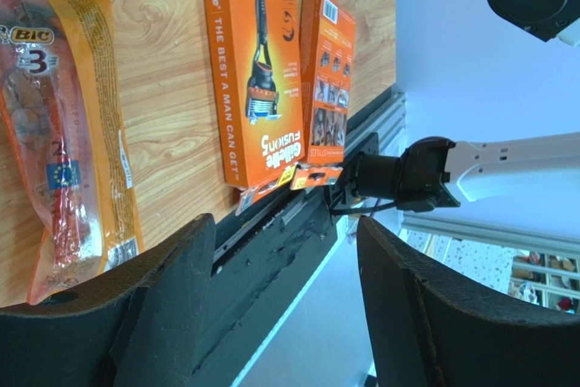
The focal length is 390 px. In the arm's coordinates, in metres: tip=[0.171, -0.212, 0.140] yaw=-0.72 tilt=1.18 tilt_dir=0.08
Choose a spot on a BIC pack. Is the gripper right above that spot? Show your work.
BIC pack: pixel (49, 106)
Spot straight below the gripper: (111, 192)
Offset right in the image ≈ -0.028 m
Offset up in the image ≈ 0.044 m
Image right, in the arm's axes = (cos(yaw), sin(yaw)) = (cos(-0.72), sin(-0.72)) = (0.752, -0.659)
Image up, in the arm's axes = (-sin(yaw), cos(yaw)) = (0.659, 0.752)
Move = offset right × image right + offset up × image up = -0.028 × (0.752, -0.659) + 0.044 × (0.659, 0.752) = (0.008, 0.052) m
New position = tip + move = (0.171, -0.212) + (0.008, 0.052) = (0.179, -0.160) m
Distance to move = √(0.008² + 0.052²) = 0.053 m
Lined up (within 0.02 m)? 0.053 ≥ 0.02, so no
